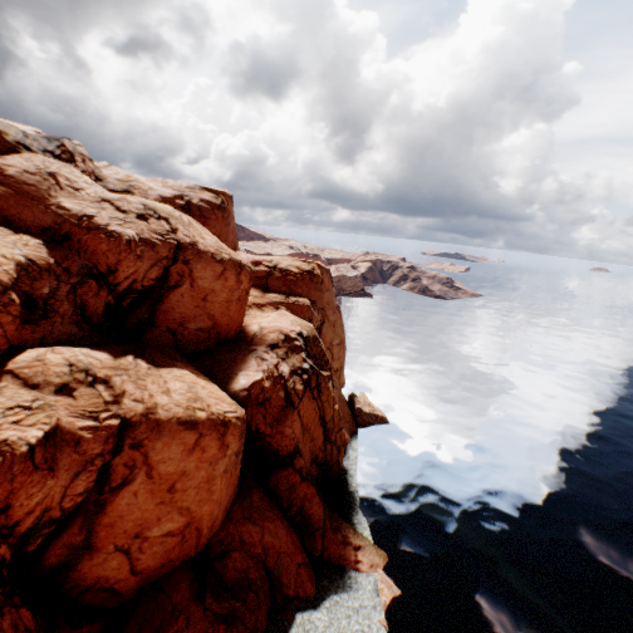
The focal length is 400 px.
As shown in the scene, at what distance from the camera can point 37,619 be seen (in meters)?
18.9

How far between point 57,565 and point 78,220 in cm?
2129

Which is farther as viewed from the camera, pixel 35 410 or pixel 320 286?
pixel 320 286

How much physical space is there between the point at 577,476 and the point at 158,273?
50887 mm

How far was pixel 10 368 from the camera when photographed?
20.6 meters

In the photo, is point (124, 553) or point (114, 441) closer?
point (114, 441)

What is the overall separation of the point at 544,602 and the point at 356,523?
48.9 feet

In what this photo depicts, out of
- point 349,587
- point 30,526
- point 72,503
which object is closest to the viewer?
point 30,526

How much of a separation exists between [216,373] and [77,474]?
14.5 m

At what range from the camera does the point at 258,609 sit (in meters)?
24.4

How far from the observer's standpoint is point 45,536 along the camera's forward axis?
20.1 metres

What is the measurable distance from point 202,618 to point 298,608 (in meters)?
6.85

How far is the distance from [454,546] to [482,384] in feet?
134

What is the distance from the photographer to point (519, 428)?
58.0m

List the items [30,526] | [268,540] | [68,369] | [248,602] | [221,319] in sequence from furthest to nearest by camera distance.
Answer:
1. [221,319]
2. [268,540]
3. [248,602]
4. [68,369]
5. [30,526]

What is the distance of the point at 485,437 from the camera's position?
5456 cm

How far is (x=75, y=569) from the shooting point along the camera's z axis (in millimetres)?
21579

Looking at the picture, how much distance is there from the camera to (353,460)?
152ft

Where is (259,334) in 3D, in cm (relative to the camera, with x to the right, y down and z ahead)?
(-547, 169, 3785)

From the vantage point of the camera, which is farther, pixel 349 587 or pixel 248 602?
pixel 349 587

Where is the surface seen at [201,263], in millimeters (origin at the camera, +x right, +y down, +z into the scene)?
(-9928, -4605, 34049)

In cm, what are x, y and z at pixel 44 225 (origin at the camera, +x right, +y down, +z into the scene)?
(-1879, -629, 2683)

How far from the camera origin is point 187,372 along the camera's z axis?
92.1ft
